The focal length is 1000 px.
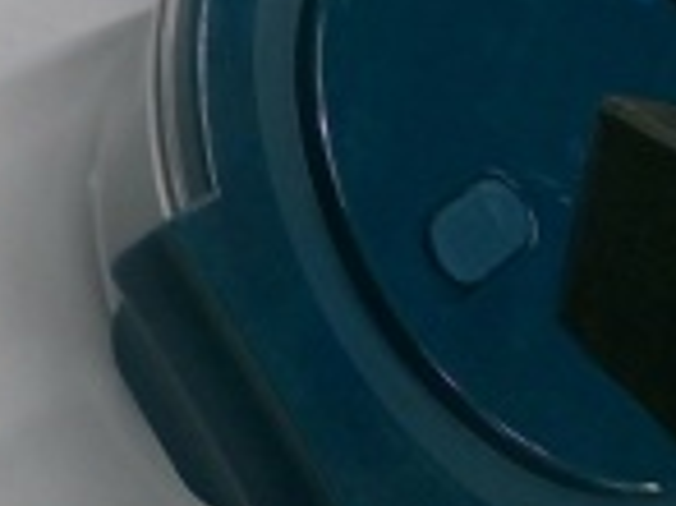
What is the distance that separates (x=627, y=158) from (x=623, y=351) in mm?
18

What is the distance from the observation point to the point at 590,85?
0.188 m

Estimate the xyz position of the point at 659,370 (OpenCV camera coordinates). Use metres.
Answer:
(0.028, 0.010, 0.100)

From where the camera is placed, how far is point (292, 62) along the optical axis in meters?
0.147

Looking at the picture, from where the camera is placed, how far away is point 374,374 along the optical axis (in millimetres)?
140

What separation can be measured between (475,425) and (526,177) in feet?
0.142

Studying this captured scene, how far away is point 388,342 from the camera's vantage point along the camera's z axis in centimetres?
14.3

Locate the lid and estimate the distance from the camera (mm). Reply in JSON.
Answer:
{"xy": [485, 218], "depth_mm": 158}

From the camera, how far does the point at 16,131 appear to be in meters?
0.188

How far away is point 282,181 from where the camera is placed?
0.139 metres

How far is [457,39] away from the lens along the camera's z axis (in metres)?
0.169

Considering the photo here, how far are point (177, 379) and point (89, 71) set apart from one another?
9.2 centimetres

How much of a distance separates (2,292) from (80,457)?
0.033 meters

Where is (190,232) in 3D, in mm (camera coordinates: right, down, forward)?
(-19, -3, 127)

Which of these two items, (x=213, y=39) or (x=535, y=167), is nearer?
(x=213, y=39)

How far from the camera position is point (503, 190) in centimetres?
16.2

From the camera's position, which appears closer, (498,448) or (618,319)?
(618,319)

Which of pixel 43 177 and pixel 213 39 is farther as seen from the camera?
pixel 43 177
